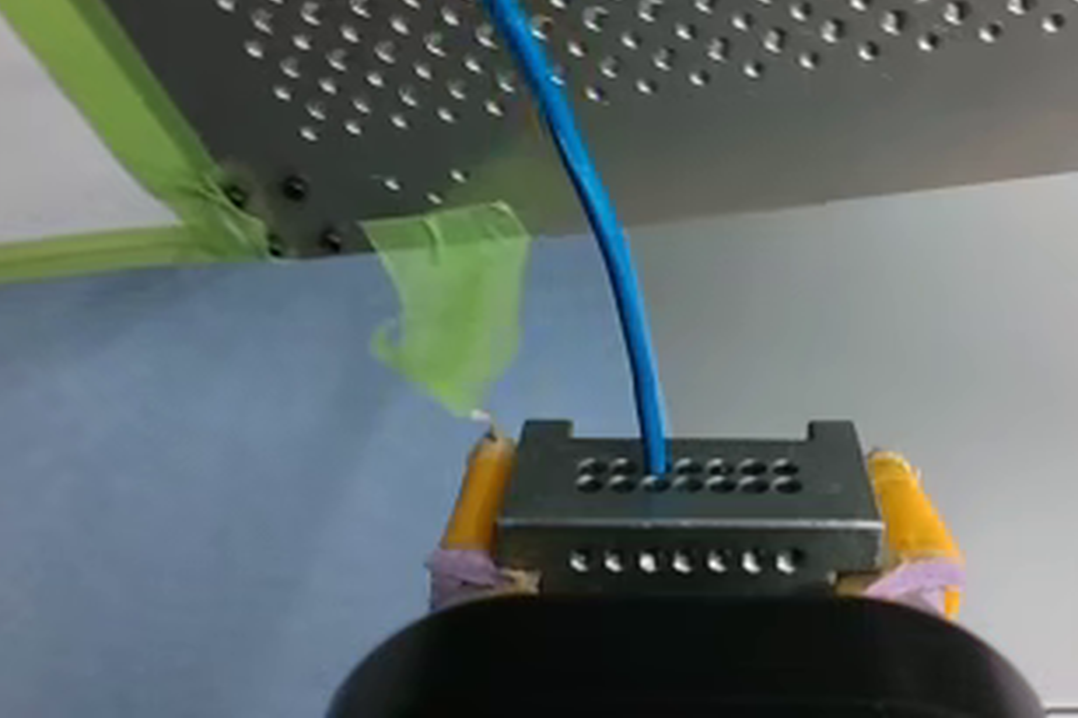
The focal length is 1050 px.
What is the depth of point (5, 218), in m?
0.489
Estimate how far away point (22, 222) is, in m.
0.489
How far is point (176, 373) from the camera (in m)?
0.629
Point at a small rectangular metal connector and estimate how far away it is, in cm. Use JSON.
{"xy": [757, 523], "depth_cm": 11.9}
